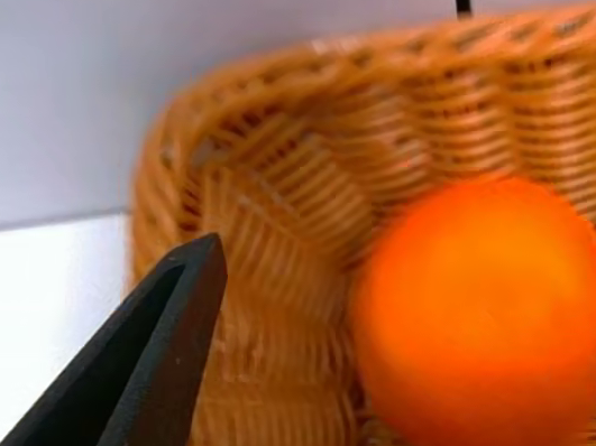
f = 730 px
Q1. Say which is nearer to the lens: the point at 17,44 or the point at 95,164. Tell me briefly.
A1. Looks like the point at 17,44.

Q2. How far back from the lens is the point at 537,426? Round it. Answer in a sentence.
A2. It's roughly 16 cm from the lens.

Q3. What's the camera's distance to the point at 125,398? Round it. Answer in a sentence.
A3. The point at 125,398 sits about 9 cm away.

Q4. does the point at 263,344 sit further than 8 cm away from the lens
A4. yes

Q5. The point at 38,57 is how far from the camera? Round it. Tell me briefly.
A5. Roughly 19 cm.

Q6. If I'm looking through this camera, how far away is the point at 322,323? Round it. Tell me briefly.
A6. Somewhere near 22 cm.

